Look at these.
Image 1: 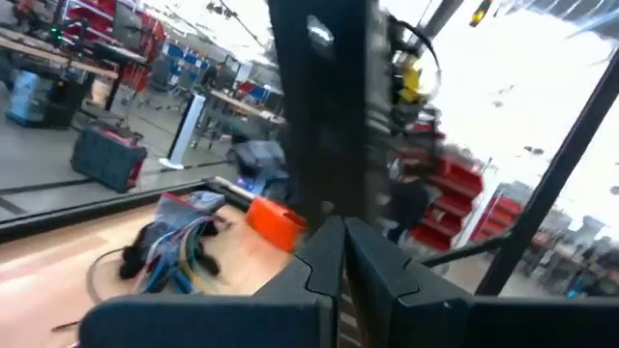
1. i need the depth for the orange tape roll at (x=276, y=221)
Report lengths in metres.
0.68
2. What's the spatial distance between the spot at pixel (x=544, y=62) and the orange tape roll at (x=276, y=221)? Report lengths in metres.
3.01
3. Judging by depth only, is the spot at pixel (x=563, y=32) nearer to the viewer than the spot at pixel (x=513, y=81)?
yes
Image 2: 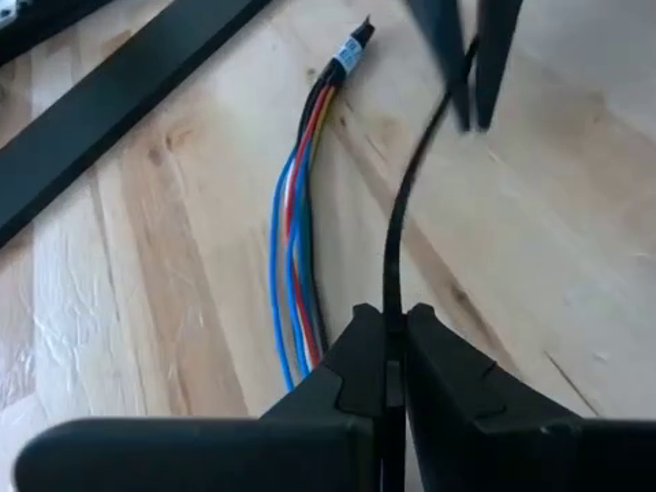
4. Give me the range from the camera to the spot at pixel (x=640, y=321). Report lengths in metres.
0.13
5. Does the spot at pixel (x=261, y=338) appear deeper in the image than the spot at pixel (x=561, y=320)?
yes
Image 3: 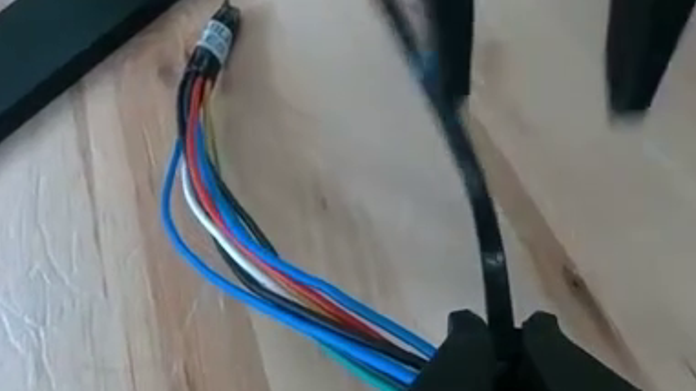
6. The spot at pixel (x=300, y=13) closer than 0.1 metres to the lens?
no
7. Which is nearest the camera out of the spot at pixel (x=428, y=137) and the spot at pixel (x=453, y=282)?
spot at pixel (x=453, y=282)
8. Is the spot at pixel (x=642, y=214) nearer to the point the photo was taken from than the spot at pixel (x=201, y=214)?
yes
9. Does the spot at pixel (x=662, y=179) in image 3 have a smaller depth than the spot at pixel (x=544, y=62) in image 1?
yes
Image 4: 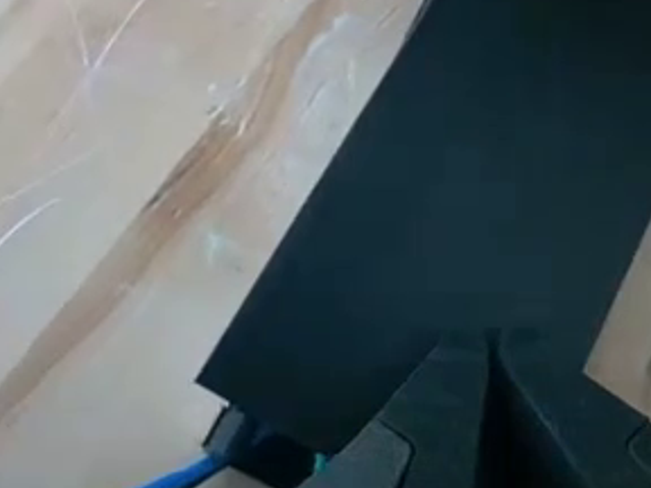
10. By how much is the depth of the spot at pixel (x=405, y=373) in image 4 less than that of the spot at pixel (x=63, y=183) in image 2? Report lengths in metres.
0.15
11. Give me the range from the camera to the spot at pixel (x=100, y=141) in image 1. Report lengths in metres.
2.57
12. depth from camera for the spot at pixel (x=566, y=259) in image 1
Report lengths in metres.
2.92
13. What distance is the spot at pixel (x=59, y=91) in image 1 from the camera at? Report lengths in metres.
3.01
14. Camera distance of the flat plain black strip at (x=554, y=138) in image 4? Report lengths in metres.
0.12
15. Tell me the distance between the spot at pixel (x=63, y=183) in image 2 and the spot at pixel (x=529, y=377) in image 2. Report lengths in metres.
0.26
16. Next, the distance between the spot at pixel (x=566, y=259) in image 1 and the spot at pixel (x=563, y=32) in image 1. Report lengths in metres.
2.02
